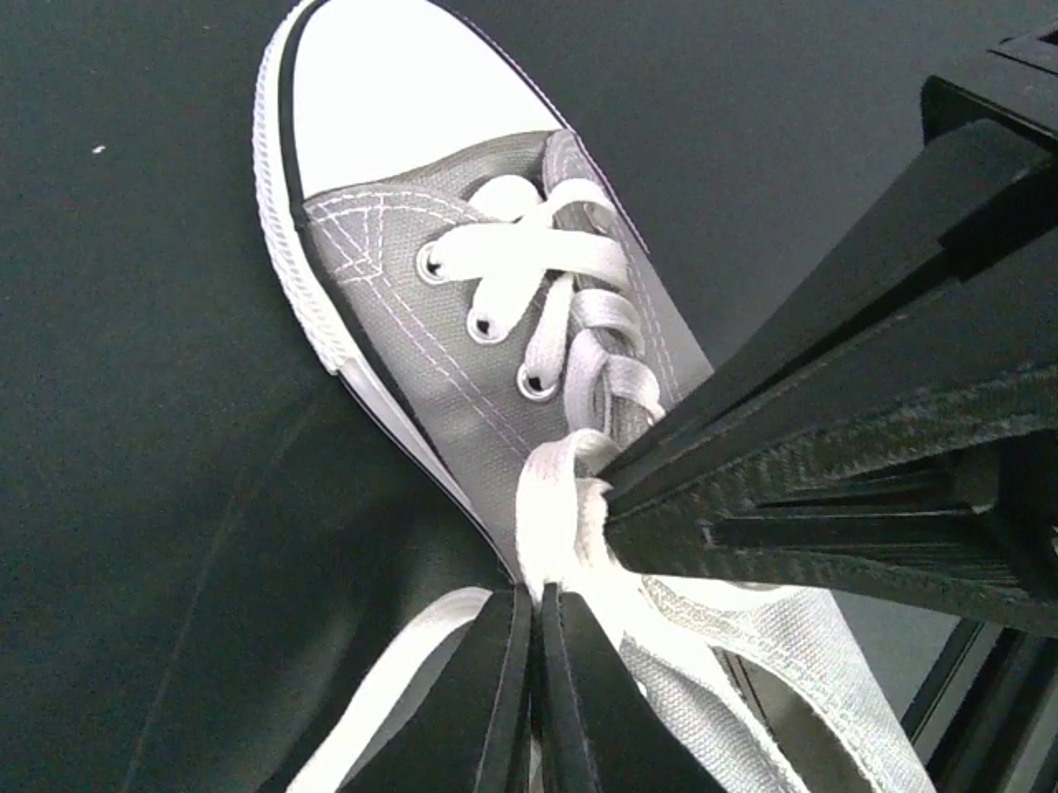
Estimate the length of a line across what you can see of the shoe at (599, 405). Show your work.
Actual span ≈ 6.9 cm
Edge pixels: (449, 491), (700, 348)
Apparent span = √((700 - 449)² + (491 - 348)²) = 289 px
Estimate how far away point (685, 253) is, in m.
0.218
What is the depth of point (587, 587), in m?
0.102
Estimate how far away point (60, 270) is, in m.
0.150
